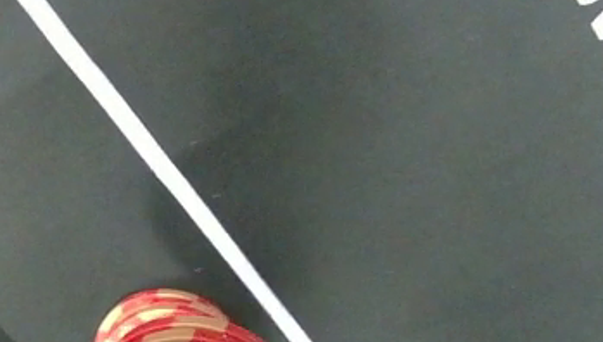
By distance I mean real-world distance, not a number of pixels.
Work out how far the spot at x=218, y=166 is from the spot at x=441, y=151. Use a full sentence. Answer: The direct distance between the spot at x=218, y=166 and the spot at x=441, y=151 works out to 5.1 cm.
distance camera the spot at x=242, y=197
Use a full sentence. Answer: The camera sees the spot at x=242, y=197 at a depth of 18.1 cm.
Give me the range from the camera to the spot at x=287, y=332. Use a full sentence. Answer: The estimated depth of the spot at x=287, y=332 from the camera is 19.1 cm.
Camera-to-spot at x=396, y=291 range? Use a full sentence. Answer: The camera is separated from the spot at x=396, y=291 by 18.7 cm.
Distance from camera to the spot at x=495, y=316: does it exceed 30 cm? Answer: no
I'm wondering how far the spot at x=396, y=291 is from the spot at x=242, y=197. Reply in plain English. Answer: Straight-line distance, the spot at x=242, y=197 to the spot at x=396, y=291: 4.5 cm.
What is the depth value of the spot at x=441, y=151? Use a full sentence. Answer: The z-distance from the camera to the spot at x=441, y=151 is 17.7 cm.
